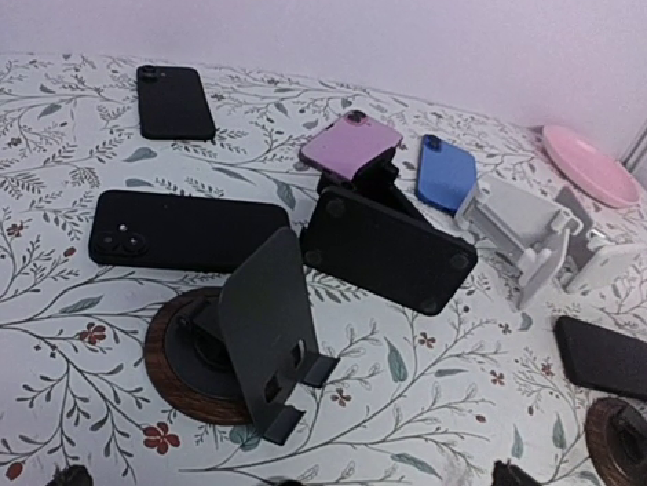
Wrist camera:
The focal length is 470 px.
Compute the depth of the spot at 366,485 in camera coordinates. Use inches. Answer in JSON.
Answer: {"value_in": 9.3}
Which sits closer to the camera, the spot at 43,254 or the spot at 41,172, in this frame? Answer in JSON.
Answer: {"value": "spot at 43,254"}
Are the camera and the spot at 442,298 separated by more than 30 in? Answer in JSON.
Answer: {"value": false}
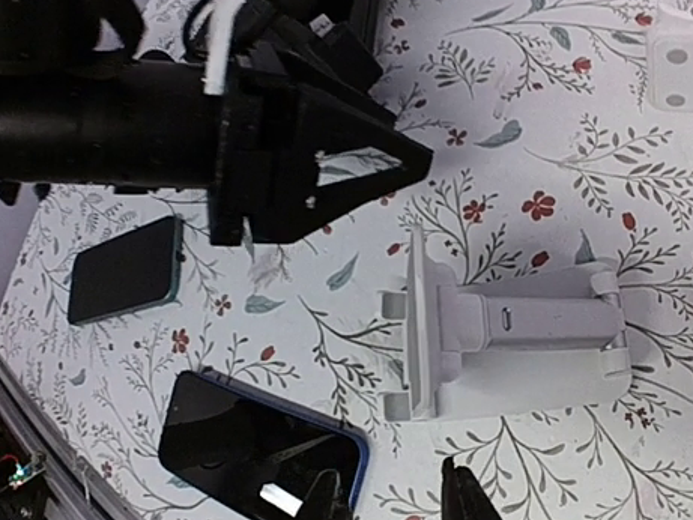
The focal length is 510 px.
Compute the depth of the spot at 540,390 in camera coordinates. Use inches. Answer in JSON.
Answer: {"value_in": 8.3}
Which sits closer to the camera, the spot at 591,32 or the spot at 483,397, in this frame? Answer in JSON.
Answer: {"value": "spot at 483,397"}
Are the camera and the spot at 669,51 separated by more than 10 in? Answer in JSON.
Answer: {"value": false}
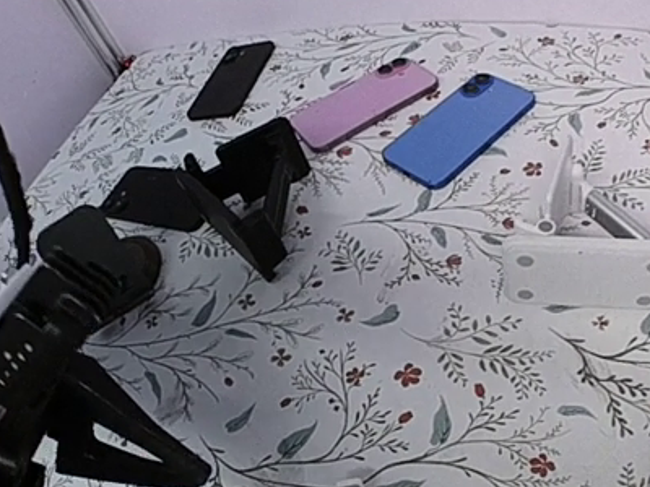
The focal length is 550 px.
Compute the depth of the spot at 21,377 in camera coordinates. Use inches. Answer in JSON.
Answer: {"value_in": 5.6}
Which sits closer to the camera, the spot at 392,171 or the spot at 546,338, in this frame? Answer in JSON.
Answer: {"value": "spot at 546,338"}
Are the camera and the spot at 163,176 separated by more than 10 in? Answer in JSON.
Answer: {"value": true}
